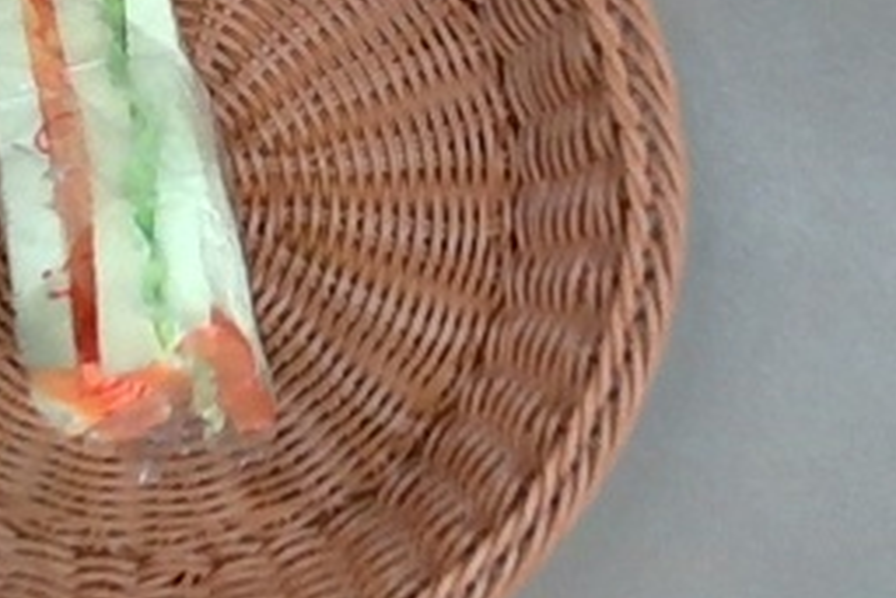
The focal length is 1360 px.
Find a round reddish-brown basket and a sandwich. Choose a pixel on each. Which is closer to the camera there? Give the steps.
Round reddish-brown basket: pixel (565, 15), depth ≈ 35.8 cm
Sandwich: pixel (113, 229), depth ≈ 30.4 cm
Comparison: 30.4 < 35.8
Closer to the camera: sandwich
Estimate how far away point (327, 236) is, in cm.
39.4
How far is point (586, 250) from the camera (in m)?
0.368
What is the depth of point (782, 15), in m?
0.399
